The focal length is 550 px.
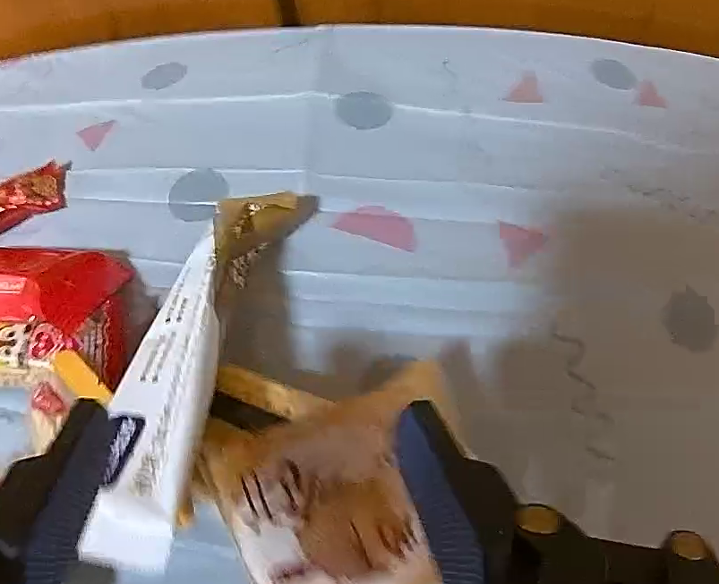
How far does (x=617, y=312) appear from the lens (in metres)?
0.221

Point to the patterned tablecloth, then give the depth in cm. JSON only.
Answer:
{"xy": [658, 220], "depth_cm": 24.5}

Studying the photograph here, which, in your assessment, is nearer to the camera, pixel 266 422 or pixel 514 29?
pixel 266 422

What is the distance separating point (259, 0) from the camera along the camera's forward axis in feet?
1.131

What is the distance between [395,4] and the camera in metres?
0.343

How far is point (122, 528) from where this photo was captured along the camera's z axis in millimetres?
130

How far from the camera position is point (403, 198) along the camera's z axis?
0.254 m

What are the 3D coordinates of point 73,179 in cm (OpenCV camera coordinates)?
(-15.5, -6.2, 26.9)

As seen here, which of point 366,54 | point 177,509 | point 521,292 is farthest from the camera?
point 366,54

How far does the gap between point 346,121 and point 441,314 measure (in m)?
0.121

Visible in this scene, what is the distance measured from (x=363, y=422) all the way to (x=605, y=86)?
0.259 meters

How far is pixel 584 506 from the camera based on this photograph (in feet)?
0.590

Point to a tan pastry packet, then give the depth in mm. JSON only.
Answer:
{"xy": [328, 504], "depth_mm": 146}

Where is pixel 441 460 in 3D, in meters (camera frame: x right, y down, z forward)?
(0.014, 0.028, 0.089)

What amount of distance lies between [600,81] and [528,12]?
0.080 meters

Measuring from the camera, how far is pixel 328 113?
285 mm

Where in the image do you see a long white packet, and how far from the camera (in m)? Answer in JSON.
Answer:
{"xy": [176, 381], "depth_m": 0.168}

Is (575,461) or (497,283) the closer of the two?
(575,461)

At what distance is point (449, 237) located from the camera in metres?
0.242

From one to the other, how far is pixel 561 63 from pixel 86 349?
0.308 m

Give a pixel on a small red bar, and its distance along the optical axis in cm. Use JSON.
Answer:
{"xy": [10, 202], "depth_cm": 24.9}
